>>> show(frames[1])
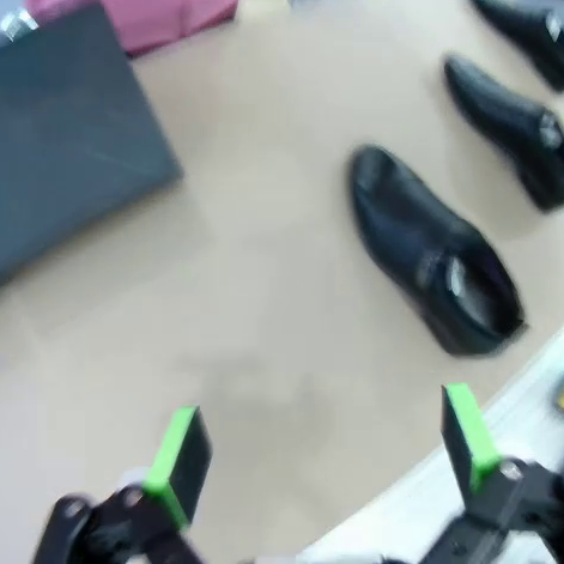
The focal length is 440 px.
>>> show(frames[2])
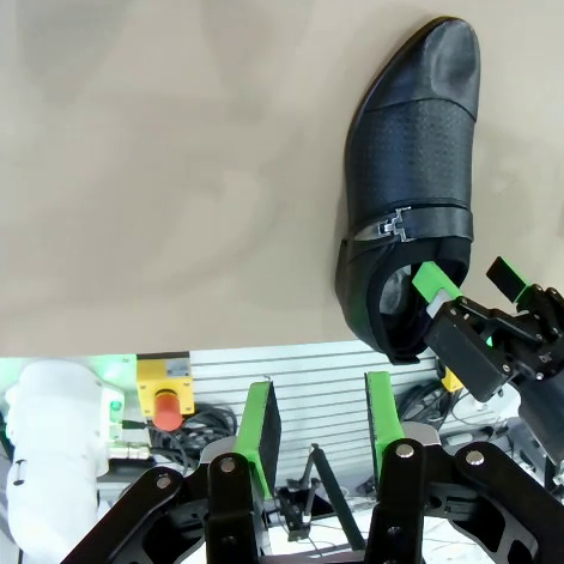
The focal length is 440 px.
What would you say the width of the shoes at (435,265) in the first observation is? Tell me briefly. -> Somewhere near 0.094 m.
